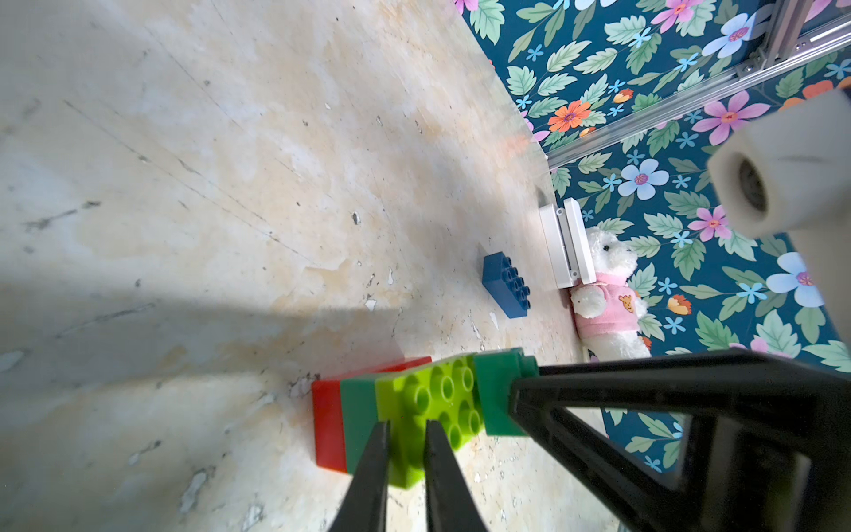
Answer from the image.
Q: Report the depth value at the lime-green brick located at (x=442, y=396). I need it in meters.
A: 0.097 m
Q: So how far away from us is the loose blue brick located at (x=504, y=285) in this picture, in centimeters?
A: 25.5 cm
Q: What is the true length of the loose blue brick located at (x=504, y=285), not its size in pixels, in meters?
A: 0.068 m
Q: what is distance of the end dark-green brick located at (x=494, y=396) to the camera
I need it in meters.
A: 0.117 m
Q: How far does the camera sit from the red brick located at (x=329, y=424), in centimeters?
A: 10.8 cm
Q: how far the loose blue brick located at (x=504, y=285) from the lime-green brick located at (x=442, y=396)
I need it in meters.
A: 0.176 m
